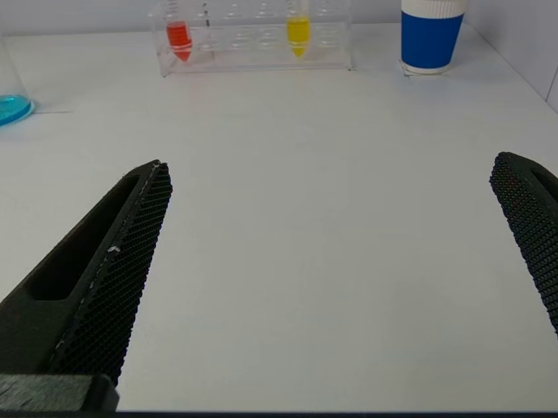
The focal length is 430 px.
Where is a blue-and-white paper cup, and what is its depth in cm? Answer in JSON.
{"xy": [433, 2], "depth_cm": 44.6}
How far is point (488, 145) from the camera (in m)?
0.382
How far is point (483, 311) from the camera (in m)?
0.248
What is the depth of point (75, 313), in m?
0.075
